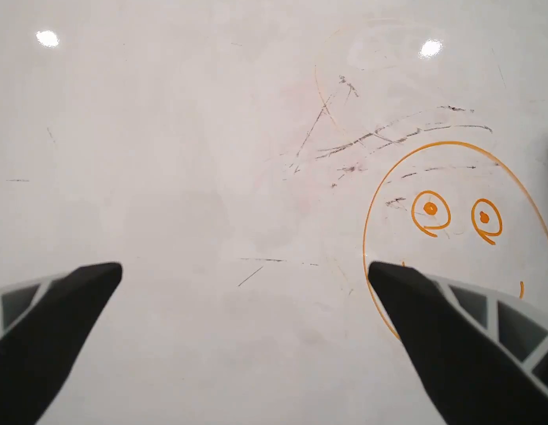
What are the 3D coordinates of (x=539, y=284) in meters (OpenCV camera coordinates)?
(0.263, 0.075, 0.369)

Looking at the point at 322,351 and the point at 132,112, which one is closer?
the point at 322,351

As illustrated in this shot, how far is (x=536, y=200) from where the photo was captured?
38.9 cm

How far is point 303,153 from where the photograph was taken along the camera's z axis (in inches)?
14.78

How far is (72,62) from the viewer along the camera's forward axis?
0.37 meters

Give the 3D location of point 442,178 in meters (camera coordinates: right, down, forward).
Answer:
(0.170, -0.032, 0.384)

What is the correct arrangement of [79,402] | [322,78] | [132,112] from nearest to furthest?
1. [79,402]
2. [132,112]
3. [322,78]

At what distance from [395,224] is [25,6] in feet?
1.56

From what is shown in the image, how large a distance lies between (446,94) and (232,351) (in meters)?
0.34

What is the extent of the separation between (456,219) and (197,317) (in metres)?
0.26

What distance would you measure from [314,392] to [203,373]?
3.71 inches

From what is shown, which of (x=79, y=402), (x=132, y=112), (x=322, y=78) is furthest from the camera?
(x=322, y=78)

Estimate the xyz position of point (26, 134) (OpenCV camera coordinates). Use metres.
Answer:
(-0.248, -0.075, 0.349)

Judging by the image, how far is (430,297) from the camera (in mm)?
88

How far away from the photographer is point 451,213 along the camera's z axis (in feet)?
1.24

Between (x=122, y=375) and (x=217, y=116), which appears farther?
(x=217, y=116)

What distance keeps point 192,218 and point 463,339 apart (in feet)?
0.97

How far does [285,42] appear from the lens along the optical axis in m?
0.40

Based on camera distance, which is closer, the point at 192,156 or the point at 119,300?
the point at 119,300

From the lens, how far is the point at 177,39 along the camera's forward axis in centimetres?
38.9

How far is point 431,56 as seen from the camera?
0.42 metres

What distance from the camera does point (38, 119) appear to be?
1.160 ft
